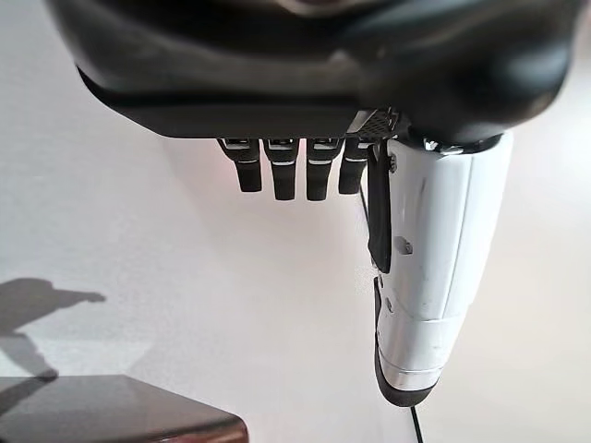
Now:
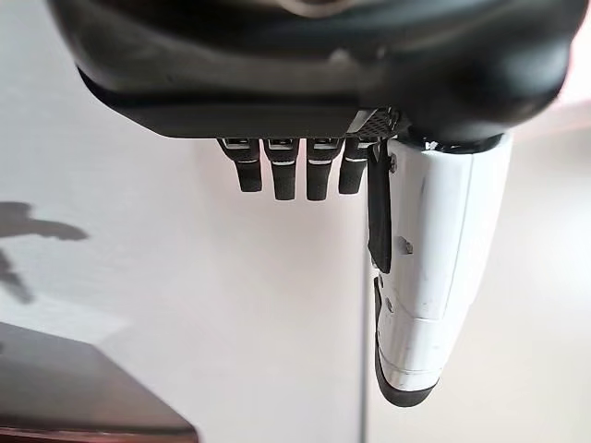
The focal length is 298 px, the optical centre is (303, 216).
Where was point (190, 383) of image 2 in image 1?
[229, 387]
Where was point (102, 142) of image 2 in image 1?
[71, 177]
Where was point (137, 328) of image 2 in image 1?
[160, 348]
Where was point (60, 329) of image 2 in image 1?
[84, 368]
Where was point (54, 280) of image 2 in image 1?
[64, 322]
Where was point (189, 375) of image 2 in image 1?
[226, 379]
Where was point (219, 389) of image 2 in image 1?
[259, 385]
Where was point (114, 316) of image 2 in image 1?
[134, 342]
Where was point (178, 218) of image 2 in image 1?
[171, 232]
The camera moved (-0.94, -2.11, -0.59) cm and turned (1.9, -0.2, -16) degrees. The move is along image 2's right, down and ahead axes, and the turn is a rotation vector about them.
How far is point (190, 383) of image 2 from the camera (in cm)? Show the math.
In image 1: (229, 387)
Lens distortion: small
Without the rotation = (229, 387) rotated by (-1.9, 0.2, 16) degrees = (182, 372)
Shift in y = 372 − 383 = -11 px
Pixels from centre = 372 − 216 = 156 px
Depth = (focal length × move down − pixels from centre × move ahead) ÷ shift = (298 × (-2.11) − 156 × (-0.59)) ÷ (-11) = (-628.78 − (-92.04)) ÷ (-11) = -536.74 ÷ (-11) = 48.8 cm
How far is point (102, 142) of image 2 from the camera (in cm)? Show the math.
In image 1: (71, 177)
Lens distortion: small
Without the rotation = (71, 177) rotated by (-1.9, 0.2, 16) degrees = (92, 125)
Shift in y = 125 − 142 = -17 px
Pixels from centre = 125 − 216 = -91 px
Depth = (focal length × move down − pixels from centre × move ahead) ÷ shift = (298 × (-2.11) − (-91) × (-0.59)) ÷ (-17) = (-628.78 − 53.69) ÷ (-17) = -682.47 ÷ (-17) = 40.1 cm
